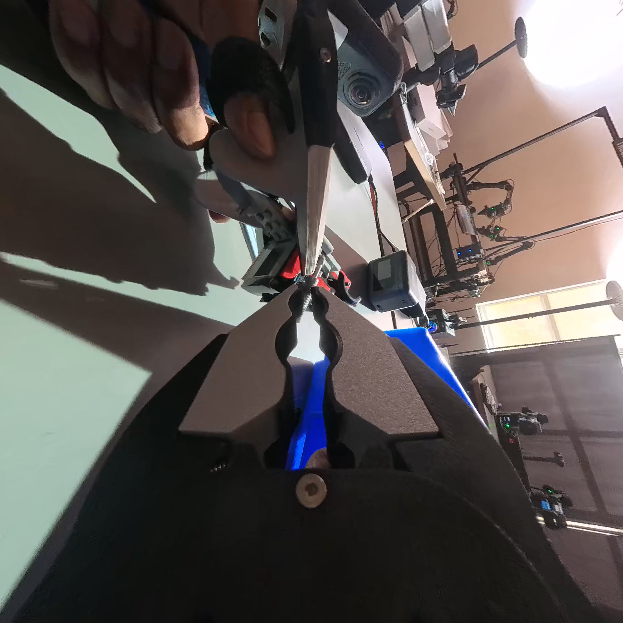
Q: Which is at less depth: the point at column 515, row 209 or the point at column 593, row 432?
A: the point at column 593, row 432
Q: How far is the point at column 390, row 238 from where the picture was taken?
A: 0.53 meters
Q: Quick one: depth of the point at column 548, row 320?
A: 2.98 meters
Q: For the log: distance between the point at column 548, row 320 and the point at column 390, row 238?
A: 3.54 meters
